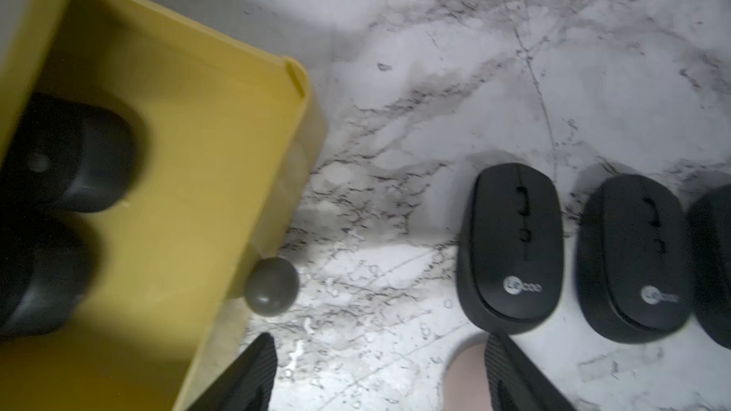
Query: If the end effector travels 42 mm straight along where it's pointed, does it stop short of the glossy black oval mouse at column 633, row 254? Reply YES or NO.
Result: YES
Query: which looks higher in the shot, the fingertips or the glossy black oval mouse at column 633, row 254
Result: the glossy black oval mouse at column 633, row 254
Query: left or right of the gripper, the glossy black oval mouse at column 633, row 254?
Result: right
